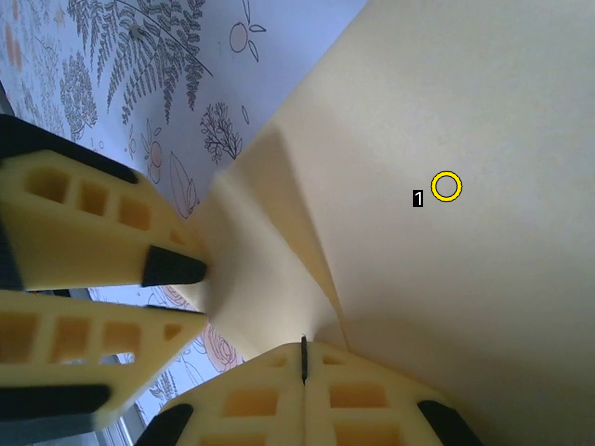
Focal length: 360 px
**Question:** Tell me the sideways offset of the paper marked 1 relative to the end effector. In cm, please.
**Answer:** 2.5 right

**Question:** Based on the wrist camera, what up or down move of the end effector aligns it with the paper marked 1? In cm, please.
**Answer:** 5.0 up

